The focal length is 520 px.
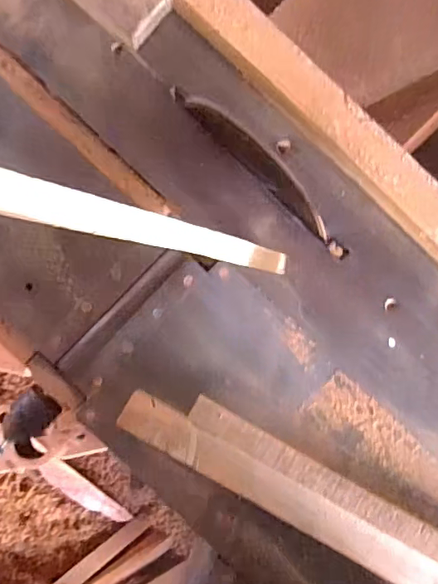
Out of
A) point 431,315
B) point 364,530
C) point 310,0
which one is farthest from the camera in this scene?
point 310,0

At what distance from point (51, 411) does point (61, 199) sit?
320 millimetres

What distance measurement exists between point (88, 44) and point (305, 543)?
660mm

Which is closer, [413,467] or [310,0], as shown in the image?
[413,467]

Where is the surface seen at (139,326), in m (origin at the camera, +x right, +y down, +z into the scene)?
(-0.095, 0.045, 0.626)

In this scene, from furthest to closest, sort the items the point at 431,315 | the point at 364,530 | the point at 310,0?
1. the point at 310,0
2. the point at 431,315
3. the point at 364,530

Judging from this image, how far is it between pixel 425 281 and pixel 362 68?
1.476 ft

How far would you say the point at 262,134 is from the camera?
66.0cm

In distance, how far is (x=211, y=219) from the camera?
65.3 centimetres

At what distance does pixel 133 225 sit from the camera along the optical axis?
18.62 inches

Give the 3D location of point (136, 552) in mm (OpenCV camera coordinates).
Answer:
(-196, 622, 1155)

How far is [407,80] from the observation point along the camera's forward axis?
2.827ft

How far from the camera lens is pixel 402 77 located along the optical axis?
2.840 feet

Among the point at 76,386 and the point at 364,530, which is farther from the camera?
the point at 76,386

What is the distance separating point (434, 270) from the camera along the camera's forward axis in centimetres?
62.5

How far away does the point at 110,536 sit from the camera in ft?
3.80

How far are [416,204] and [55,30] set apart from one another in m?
0.47

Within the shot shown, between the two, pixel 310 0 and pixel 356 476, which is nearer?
pixel 356 476

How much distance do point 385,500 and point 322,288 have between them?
261mm

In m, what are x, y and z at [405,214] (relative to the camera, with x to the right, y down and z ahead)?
(0.214, -0.085, 0.601)

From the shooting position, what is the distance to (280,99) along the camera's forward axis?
63.7 cm

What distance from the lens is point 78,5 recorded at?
2.159ft

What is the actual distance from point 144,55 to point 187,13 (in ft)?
0.22
